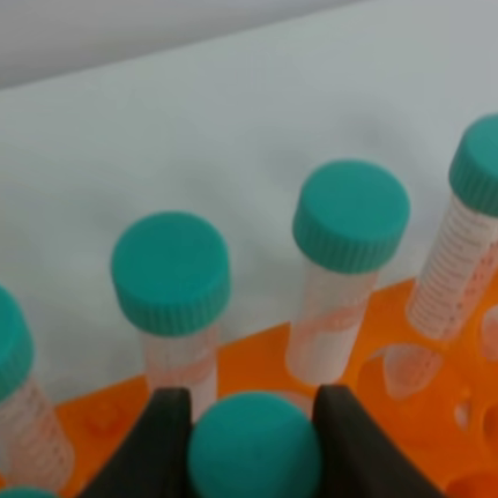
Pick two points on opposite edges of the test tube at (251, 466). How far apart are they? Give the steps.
Physical size ~ 2.0 cm
Opposite edges: (187, 466), (320, 466)
Apparent size = 320 - 187 = 133 px
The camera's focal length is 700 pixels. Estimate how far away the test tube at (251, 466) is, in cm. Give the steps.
Depth = focal length * physical size / apparent size = 700 * 2.0 / 133 = 10.5 cm
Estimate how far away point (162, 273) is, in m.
0.112
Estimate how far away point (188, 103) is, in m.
0.299
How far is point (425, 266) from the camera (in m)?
0.166
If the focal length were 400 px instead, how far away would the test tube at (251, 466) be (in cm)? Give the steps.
Depth = focal length * physical size / apparent size = 400 * 2.0 / 133 = 6.0 cm
